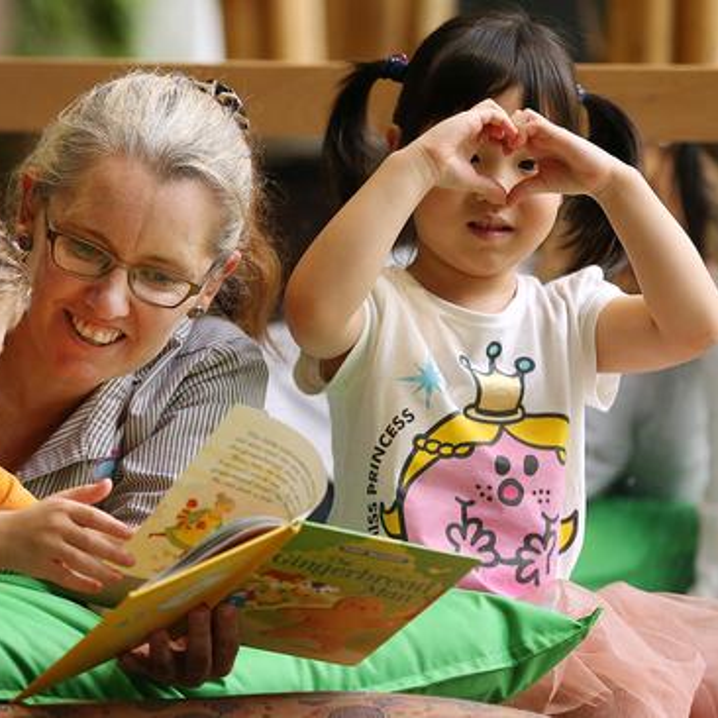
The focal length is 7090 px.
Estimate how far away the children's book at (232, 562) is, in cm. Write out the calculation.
Edges: (239, 408), (21, 701)
Actual size ≈ 22.3 cm
Size in pixels = √((239 − 21)² + (701 − 408)²) = 365 px
Depth = focal length × actual size ÷ size in pixels = 7090 × 22.3 ÷ 365 = 433.2 cm
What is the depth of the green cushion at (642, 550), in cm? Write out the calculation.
Edges: (583, 545), (697, 544)
Actual size ≈ 8.4 cm
Size in pixels = √((697 − 583)² + (545 − 544)²) = 114 px
Depth = focal length × actual size ÷ size in pixels = 7090 × 8.4 ÷ 114 = 522.4 cm
